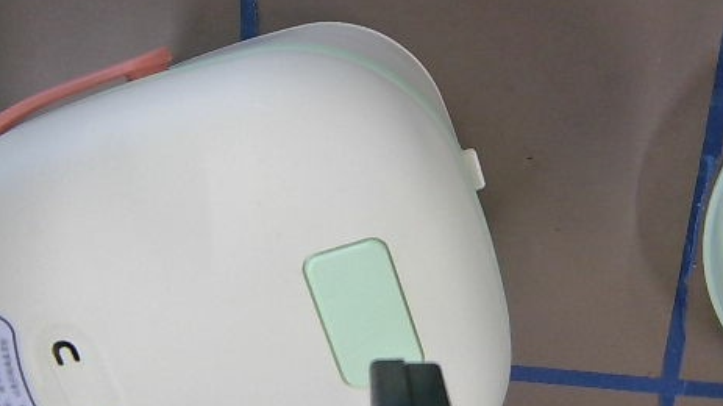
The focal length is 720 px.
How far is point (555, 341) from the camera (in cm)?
41.3
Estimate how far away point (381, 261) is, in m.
0.209
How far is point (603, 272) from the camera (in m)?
0.399
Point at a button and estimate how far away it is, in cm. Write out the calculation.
Location: (372, 314)
Edges: (322, 326), (405, 298)
Span in pixels = √((405 - 322)² + (326 - 298)²) = 88 px
Physical span ≈ 2.6 cm
Distance from the camera = focal length · physical span / span in pixels = 720 · 2.6 / 88 = 21.3 cm
